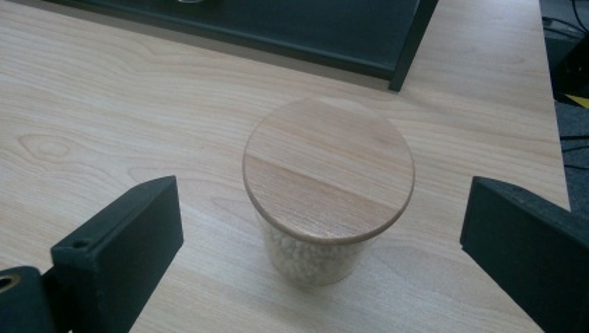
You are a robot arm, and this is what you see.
The distance from the camera to the surface at 96,153 is 8.7 in.
The direct distance between the black metal shelf rack at 410,42 and the surface at 279,124 works out to 5.6 in.
Between the surface at 506,255 and the surface at 241,67, the distance is 9.5 in.
Seen from the camera, of the surface at 149,67 and the black metal shelf rack at 410,42 the further one is the surface at 149,67.
Comparing how far the surface at 506,255 and the surface at 454,158 are from the camera, the farther is the surface at 454,158.
Behind the surface at 279,124, at a greater camera distance, sits the surface at 172,71, by 5.4 in.
The surface at 241,67 appears at a camera distance of 10.5 in.
